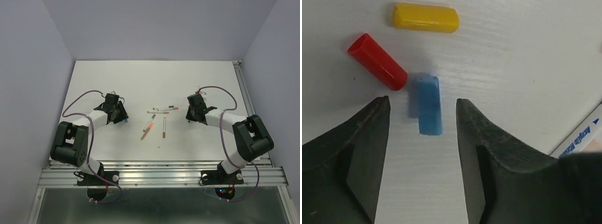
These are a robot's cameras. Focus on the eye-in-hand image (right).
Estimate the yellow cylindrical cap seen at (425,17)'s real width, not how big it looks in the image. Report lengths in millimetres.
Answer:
12 mm
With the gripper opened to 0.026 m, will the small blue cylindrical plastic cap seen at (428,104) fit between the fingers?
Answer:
Yep
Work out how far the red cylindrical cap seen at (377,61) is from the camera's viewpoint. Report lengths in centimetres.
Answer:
14.1 cm
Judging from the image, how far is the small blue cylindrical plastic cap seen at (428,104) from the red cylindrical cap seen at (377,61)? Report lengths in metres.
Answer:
0.038 m
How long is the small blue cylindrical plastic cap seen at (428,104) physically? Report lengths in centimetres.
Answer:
3.3 cm
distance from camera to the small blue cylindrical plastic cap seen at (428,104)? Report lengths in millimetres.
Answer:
160 mm
